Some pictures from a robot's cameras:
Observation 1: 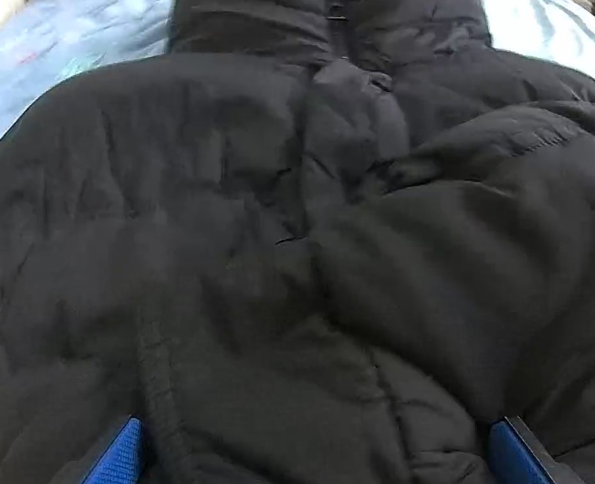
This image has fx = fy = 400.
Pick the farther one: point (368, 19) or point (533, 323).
point (368, 19)

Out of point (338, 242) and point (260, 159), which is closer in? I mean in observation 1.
point (338, 242)

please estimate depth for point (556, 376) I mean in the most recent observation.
around 3.3 inches

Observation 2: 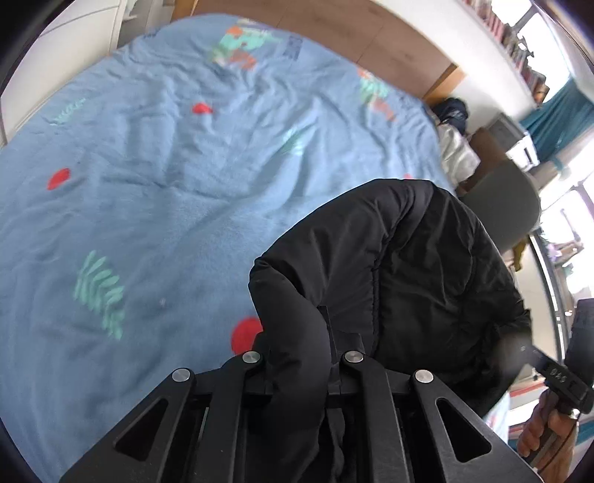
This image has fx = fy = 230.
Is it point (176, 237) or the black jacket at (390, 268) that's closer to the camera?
the black jacket at (390, 268)

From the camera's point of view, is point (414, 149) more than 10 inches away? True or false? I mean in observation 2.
true

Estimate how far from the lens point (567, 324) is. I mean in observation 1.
around 3.4 inches

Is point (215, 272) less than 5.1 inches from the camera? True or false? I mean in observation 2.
false

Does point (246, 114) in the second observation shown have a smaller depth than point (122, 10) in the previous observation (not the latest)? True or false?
true

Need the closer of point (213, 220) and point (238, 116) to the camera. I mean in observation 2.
point (213, 220)

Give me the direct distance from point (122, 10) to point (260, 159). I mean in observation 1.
around 20.8 inches

